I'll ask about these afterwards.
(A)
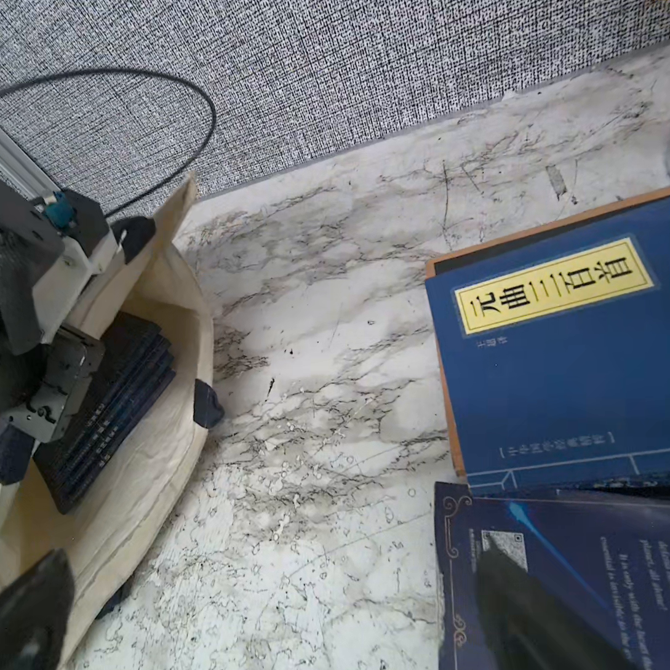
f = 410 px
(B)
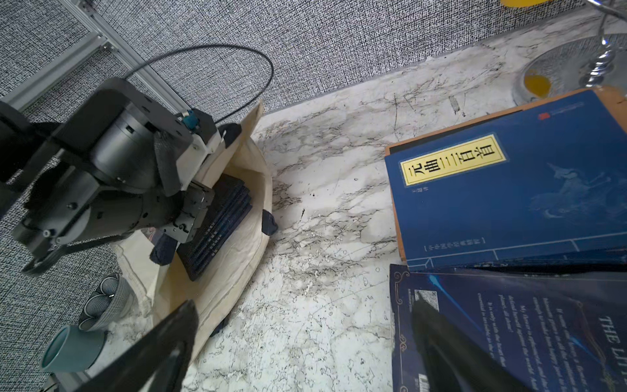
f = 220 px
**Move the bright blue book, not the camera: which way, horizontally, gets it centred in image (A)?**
left

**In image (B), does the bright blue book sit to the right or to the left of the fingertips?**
right

